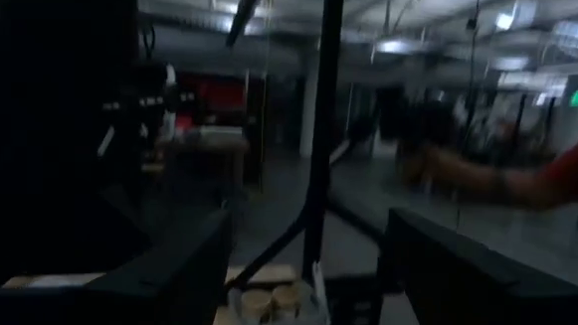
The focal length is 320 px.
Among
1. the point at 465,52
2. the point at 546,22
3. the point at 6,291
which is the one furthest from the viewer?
the point at 465,52

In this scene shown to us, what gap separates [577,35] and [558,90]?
0.735 metres

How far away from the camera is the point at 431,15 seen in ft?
14.746

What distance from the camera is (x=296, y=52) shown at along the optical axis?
4.620m

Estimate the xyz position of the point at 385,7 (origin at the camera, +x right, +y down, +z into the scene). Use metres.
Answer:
(1.356, -2.189, 4.587)

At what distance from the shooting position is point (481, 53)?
14.971ft

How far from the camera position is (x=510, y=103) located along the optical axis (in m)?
4.182

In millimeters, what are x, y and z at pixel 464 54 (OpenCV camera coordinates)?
(2528, -1568, 4701)

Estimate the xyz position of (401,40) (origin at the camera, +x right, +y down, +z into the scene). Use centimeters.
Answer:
(166.2, -181.5, 482.5)

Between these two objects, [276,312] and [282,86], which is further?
[282,86]

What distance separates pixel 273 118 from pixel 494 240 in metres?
3.043

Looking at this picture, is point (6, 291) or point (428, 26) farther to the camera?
point (428, 26)

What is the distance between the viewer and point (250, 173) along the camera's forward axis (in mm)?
4000

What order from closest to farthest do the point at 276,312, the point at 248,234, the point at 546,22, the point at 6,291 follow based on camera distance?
the point at 6,291, the point at 276,312, the point at 248,234, the point at 546,22

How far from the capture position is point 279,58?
4.539 metres

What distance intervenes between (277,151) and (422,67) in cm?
252.6

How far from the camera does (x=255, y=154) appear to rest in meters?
4.013

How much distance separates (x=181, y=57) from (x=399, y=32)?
123.12 inches

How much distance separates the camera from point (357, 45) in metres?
4.697

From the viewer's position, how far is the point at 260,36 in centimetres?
441.2

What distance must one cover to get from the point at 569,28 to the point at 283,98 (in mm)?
3681

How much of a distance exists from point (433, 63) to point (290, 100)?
7.242 feet
